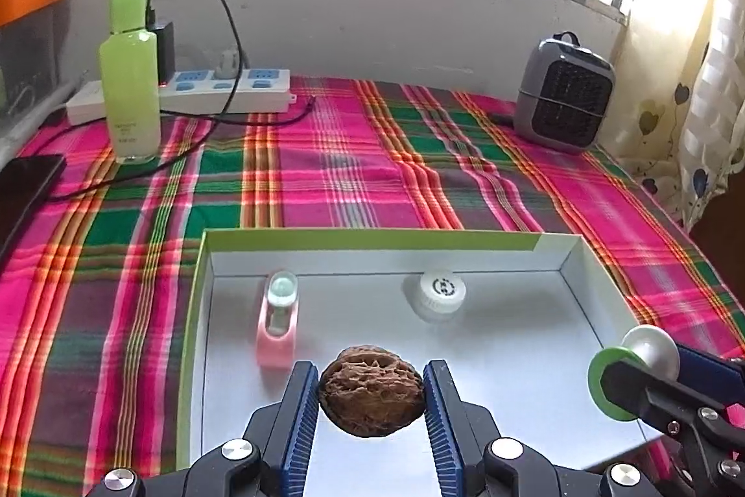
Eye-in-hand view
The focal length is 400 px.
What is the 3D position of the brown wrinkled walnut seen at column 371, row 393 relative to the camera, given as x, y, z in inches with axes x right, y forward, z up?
(0.0, 4.2, -1.3)
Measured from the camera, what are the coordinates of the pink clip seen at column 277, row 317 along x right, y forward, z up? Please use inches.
(-1.7, 7.3, -0.9)
